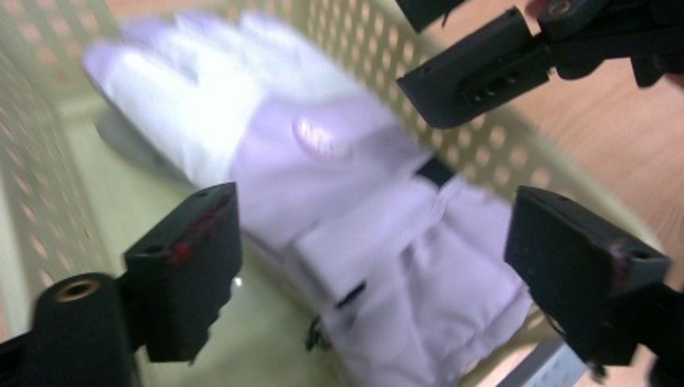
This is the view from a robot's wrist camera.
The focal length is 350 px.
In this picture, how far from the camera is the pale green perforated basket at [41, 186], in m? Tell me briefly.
Maybe 0.153 meters.
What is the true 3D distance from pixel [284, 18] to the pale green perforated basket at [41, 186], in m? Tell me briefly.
I get 0.210 meters.
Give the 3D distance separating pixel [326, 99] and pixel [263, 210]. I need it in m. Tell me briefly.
Around 0.075 meters.
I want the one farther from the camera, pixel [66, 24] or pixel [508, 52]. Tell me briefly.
Probably pixel [66, 24].
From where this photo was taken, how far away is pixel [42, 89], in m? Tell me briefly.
0.218 meters or so.
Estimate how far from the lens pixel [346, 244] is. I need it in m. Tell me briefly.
It's about 0.134 meters away.
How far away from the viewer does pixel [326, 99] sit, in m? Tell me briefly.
Somewhere near 0.186 meters.
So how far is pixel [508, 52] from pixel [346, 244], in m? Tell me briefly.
Approximately 0.084 meters.
